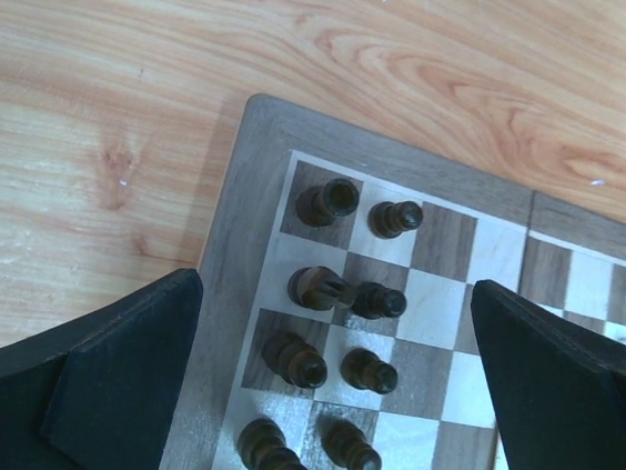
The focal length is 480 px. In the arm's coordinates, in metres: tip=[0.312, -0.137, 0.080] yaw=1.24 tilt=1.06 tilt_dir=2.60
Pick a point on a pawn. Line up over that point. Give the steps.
Pawn: at (269, 458)
Going straight down, the gripper lands at: (322, 287)
Error right in the image ≈ -0.014 m
Error up in the image ≈ -0.055 m
Image right, in the arm's axes = (cos(yaw), sin(yaw)) = (cos(1.24), sin(1.24)) = (0.325, 0.946)
Image up, in the arm's axes = (-sin(yaw), cos(yaw)) = (-0.946, 0.325)
Move = error right × image right + error up × image up = -0.014 × (0.325, 0.946) + (-0.055) × (-0.946, 0.325) = (0.047, -0.031) m
Goal = tip + move = (0.312, -0.137) + (0.047, -0.031) = (0.359, -0.168) m
Length of the move = √(0.047² + (-0.031)²) = 0.056 m
Lined up before moving (within 0.02 m)? 0.056 ≥ 0.02, so no
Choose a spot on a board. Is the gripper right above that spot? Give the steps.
Board: at (501, 233)
Going straight down, the gripper lands at: (322, 287)
Error right in the image ≈ 0.099 m
Error up in the image ≈ 0.028 m
Image right, in the arm's axes = (cos(yaw), sin(yaw)) = (cos(1.24), sin(1.24)) = (0.325, 0.946)
Image up, in the arm's axes = (-sin(yaw), cos(yaw)) = (-0.946, 0.325)
Move = error right × image right + error up × image up = 0.099 × (0.325, 0.946) + 0.028 × (-0.946, 0.325) = (0.006, 0.103) m
Goal = tip + move = (0.312, -0.137) + (0.006, 0.103) = (0.318, -0.034) m
Length of the move = √(0.006² + 0.103²) = 0.103 m
Lined up (within 0.02 m)? 0.103 ≥ 0.02, so no
